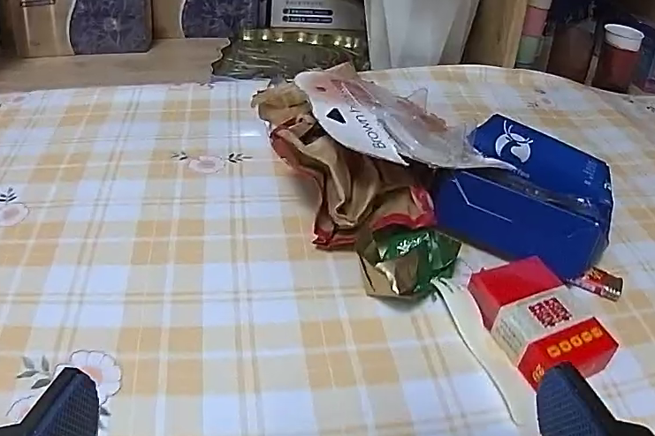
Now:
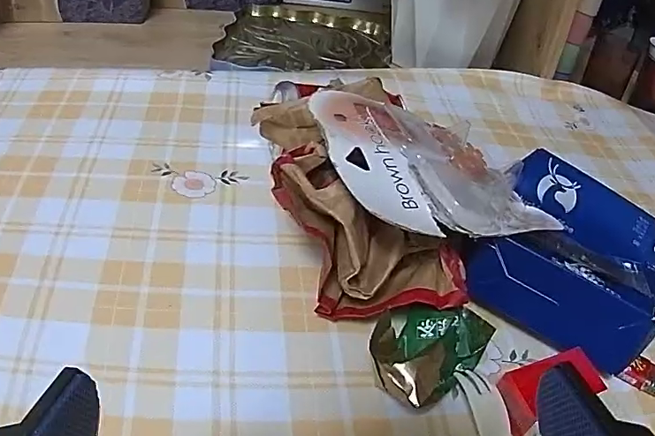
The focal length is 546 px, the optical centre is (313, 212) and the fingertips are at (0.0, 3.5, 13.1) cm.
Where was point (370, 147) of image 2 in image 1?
[345, 108]
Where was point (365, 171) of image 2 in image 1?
[342, 124]
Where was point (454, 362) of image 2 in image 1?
[430, 271]
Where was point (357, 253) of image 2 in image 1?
[342, 189]
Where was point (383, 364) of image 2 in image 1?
[368, 267]
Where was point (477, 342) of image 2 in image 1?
[448, 256]
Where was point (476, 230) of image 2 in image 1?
[434, 162]
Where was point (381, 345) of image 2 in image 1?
[366, 255]
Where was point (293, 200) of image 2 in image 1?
[288, 155]
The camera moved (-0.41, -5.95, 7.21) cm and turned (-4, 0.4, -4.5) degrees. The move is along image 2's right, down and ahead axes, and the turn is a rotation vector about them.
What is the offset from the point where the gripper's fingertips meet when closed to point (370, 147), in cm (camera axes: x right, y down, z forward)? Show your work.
Match in image 1: (345, 108)
Lens distortion: small
Corrected for the turn = (345, 108) rotated by (4, -0.4, 4.5) degrees = (351, 71)
Disparity in y = 71 - 147 = -76 px
Pixels from centre = 71 - 212 = -141 px
Depth = (focal length × move down - pixels from centre × move ahead) / disparity = (546 × (-5.95) - (-141) × 7.21) / (-76) = (-3248.7 - (-1016.61)) / (-76) = -2232.09 / (-76) = 29.4 cm
Right of the camera = (x - centre x) × depth / focal length = (370 - 313) × 29.4 / 546 = 3.1 cm
Down from the camera = (y - centre y) × depth / focal length = (147 - 212) × 29.4 / 546 = -3.5 cm
From the fingertips = (right, down, depth) - fingertips = (3.1, -3.5, 29.4) - (0.0, 3.5, 13.1) = (3.1, -7.0, 16.3) cm
Would closing now pinch that exact spot? no
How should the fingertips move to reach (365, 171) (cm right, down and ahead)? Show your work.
Match in image 1: (342, 124)
Lens distortion: small
Corrected for the turn = (342, 124) rotated by (4, -0.4, 4.5) degrees = (347, 87)
Disparity in y = 87 - 171 = -84 px
Pixels from centre = 87 - 212 = -125 px
Depth = (focal length × move down - pixels from centre × move ahead) / disparity = (546 × (-5.95) - (-125) × 7.21) / (-84) = (-3248.7 - (-901.25)) / (-84) = -2347.45 / (-84) = 27.9 cm
Right of the camera = (x - centre x) × depth / focal length = (365 - 313) × 27.9 / 546 = 2.7 cm
Down from the camera = (y - centre y) × depth / focal length = (171 - 212) × 27.9 / 546 = -2.1 cm
From the fingertips = (right, down, depth) - fingertips = (2.7, -2.1, 27.9) - (0.0, 3.5, 13.1) = (2.7, -5.6, 14.8) cm
Would closing now pinch that exact spot? no
